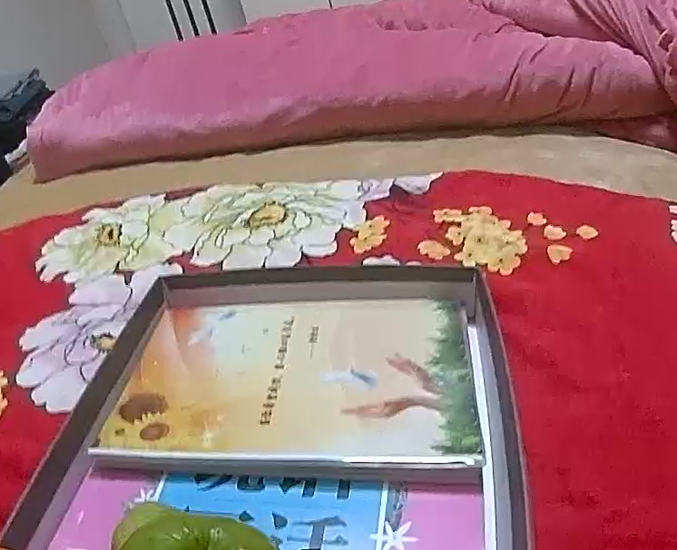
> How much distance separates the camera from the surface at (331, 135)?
704 mm.
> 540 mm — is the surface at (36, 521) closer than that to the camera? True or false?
True.
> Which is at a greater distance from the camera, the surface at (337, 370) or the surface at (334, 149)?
The surface at (334, 149).
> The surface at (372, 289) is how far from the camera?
373 mm.
